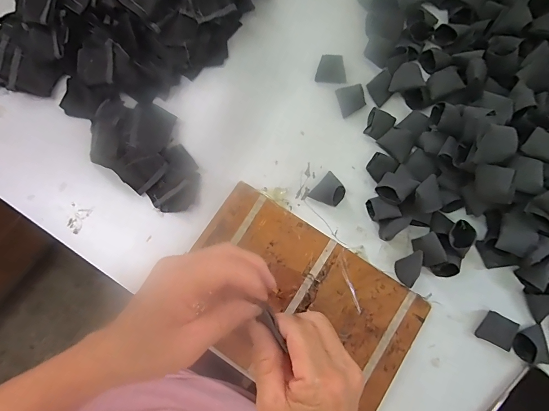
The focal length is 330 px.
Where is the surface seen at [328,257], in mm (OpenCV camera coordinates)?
(64, 63, 401)

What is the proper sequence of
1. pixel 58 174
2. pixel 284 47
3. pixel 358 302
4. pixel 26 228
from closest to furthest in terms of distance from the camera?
pixel 358 302
pixel 58 174
pixel 284 47
pixel 26 228

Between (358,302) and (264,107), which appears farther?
(264,107)

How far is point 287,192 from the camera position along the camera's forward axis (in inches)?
16.89

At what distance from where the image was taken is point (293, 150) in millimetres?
448

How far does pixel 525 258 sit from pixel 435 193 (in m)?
0.121

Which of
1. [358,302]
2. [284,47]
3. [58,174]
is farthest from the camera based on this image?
[284,47]

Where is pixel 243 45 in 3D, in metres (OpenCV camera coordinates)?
(-0.045, -0.231, 0.484)

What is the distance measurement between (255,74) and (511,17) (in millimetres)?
349

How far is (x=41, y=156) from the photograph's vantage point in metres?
0.437

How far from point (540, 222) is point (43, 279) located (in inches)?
50.26

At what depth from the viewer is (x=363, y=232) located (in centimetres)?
42.1

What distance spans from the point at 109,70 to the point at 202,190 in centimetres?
19.5

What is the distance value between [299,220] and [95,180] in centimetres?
26.7

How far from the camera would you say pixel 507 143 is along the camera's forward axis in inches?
14.01

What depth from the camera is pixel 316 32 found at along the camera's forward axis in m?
0.491

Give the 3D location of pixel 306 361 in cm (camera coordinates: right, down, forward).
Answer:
(1.9, 9.4, 20.1)

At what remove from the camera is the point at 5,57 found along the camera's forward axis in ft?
1.453

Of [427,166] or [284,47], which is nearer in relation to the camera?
[427,166]

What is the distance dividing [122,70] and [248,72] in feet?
0.541

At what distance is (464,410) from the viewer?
0.377 m

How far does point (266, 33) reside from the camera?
0.490 metres
